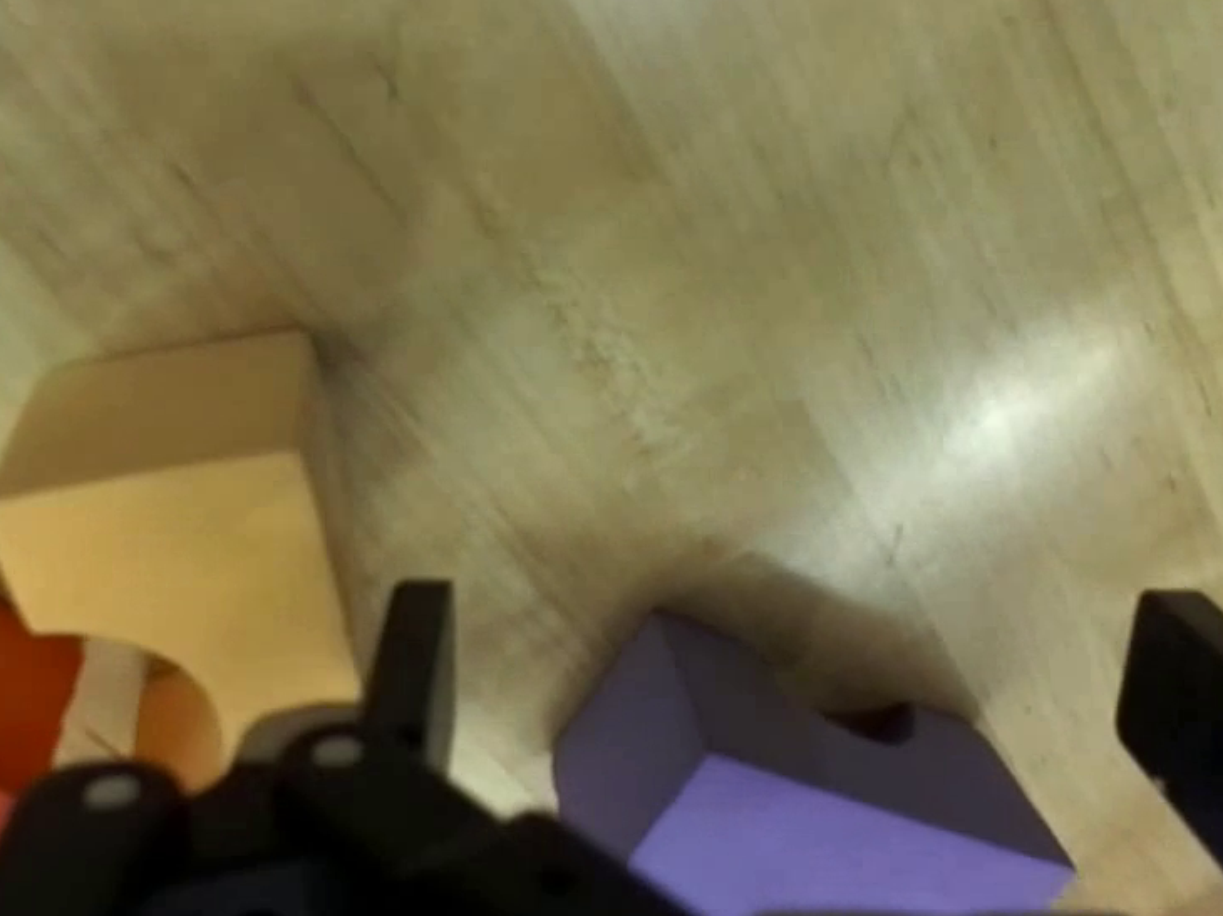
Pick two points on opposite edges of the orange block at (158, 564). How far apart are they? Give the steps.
Real span ≈ 3.7 cm
Opposite edges: (6, 585), (325, 542)
Span in the image = √((325 − 6)² + (585 − 542)²) = 322 px
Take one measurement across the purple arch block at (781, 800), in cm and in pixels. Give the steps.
Real span ≈ 8.6 cm
Opposite edges: (570, 721), (1054, 902)
Span in the image = √((1054 − 570)² + (902 − 721)²) = 517 px
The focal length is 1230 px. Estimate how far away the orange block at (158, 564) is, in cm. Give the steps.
Distance = focal length × real span ÷ span in the image = 1230 × 3.7 ÷ 322 = 14.1 cm
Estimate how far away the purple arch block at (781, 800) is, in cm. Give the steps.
Distance = focal length × real span ÷ span in the image = 1230 × 8.6 ÷ 517 = 20.5 cm
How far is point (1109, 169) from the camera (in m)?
0.182
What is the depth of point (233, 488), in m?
0.143
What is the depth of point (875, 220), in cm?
17.9
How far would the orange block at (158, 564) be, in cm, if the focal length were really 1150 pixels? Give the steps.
Distance = focal length × real span ÷ span in the image = 1150 × 3.7 ÷ 322 = 13.2 cm
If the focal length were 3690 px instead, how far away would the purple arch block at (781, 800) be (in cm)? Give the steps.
Distance = focal length × real span ÷ span in the image = 3690 × 8.6 ÷ 517 = 61.4 cm
